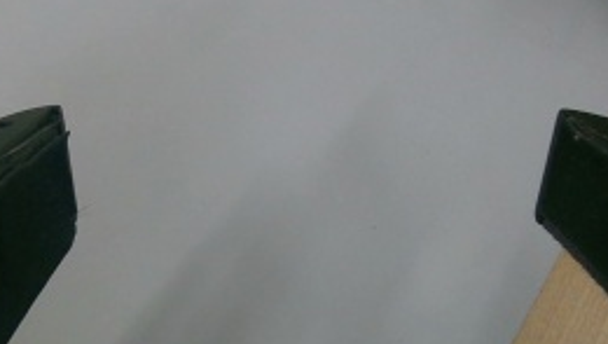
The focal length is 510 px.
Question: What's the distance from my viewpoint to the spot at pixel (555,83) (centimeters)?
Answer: Looks like 18.8 centimeters.

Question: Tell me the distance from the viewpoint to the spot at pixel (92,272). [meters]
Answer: Somewhere near 0.140 meters.

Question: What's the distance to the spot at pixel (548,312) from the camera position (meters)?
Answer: Looks like 0.161 meters.

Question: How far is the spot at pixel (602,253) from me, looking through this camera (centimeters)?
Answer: Roughly 8.4 centimeters.

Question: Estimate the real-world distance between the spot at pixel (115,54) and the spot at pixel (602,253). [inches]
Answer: Best guess: 6.0 inches.

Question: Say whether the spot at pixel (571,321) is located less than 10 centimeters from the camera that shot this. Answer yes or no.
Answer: No

